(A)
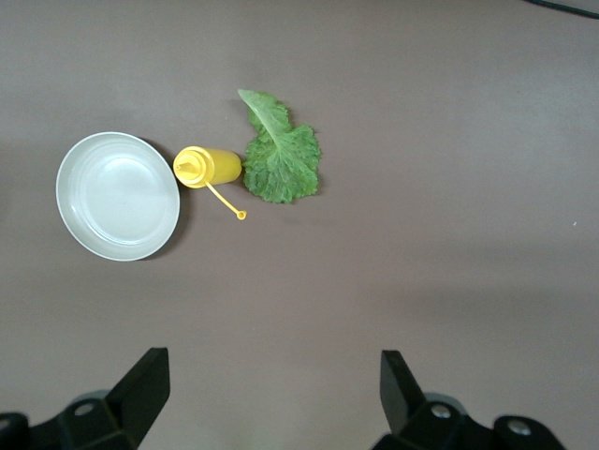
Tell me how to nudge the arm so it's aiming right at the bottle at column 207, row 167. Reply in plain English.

Correction is 95 mm to the left and 98 mm up.

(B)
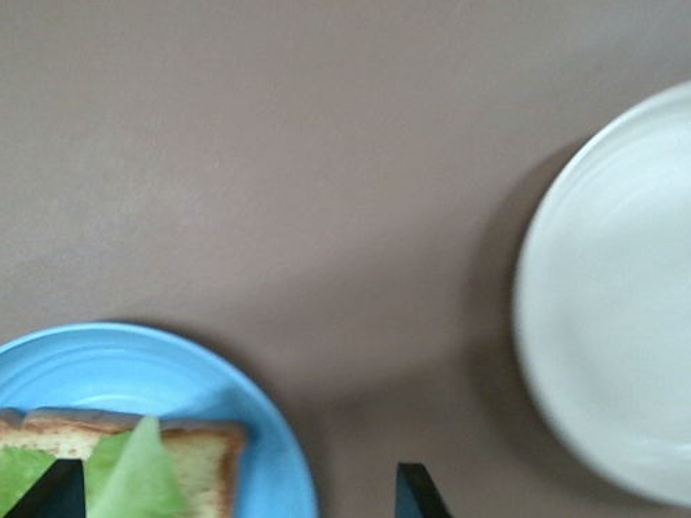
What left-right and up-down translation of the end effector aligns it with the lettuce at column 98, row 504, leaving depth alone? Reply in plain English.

Go 65 mm to the left and 41 mm down.

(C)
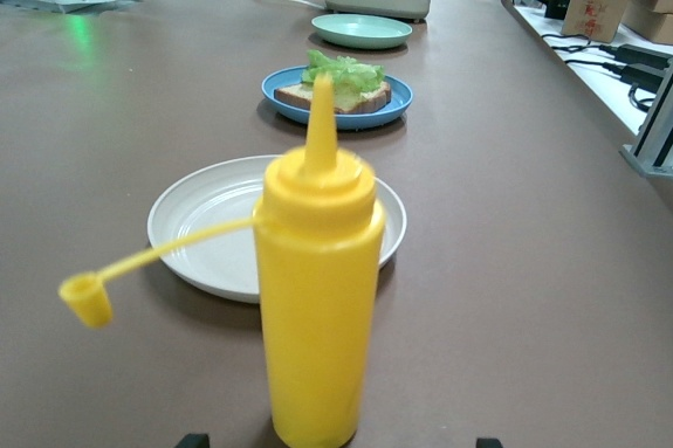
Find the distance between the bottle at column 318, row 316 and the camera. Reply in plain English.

The camera is 168 mm from the bottle at column 318, row 316.

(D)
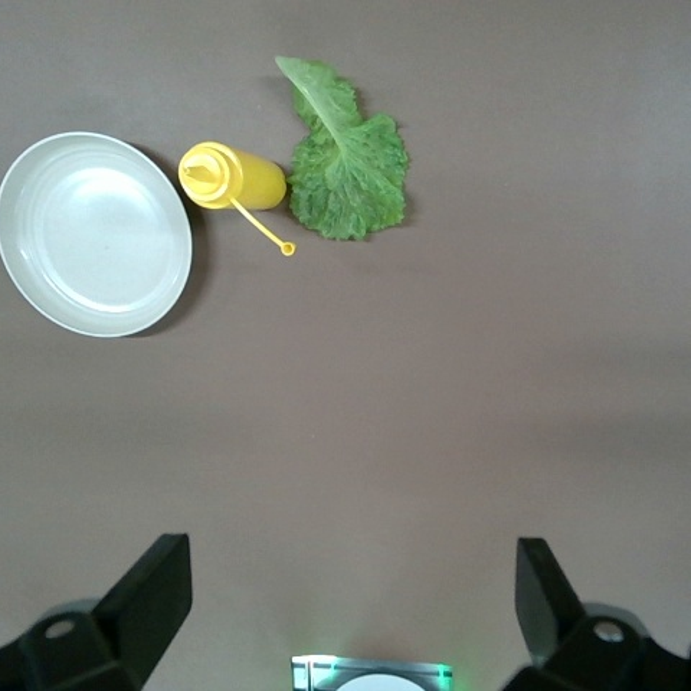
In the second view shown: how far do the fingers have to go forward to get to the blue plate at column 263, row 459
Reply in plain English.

The blue plate at column 263, row 459 is 86 mm ahead.

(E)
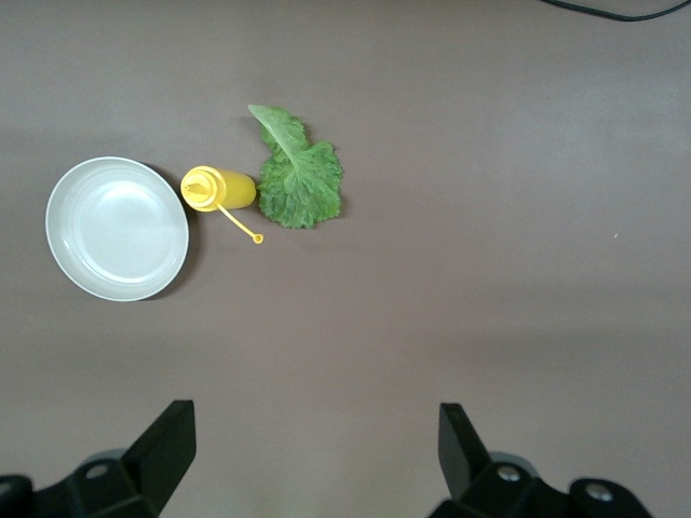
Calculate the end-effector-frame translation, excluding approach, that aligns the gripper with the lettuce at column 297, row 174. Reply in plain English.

It needs 52 mm to the left and 128 mm up.

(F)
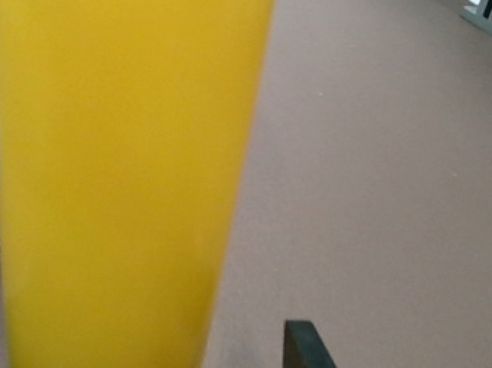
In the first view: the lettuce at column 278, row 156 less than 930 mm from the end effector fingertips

Yep.

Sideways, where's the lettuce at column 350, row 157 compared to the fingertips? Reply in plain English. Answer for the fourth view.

Best guess: 27 mm to the left.

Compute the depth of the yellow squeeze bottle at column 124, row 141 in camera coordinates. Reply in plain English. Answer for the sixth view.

83 mm.

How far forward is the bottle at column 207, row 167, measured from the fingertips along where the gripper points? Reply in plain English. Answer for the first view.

Around 264 mm forward.

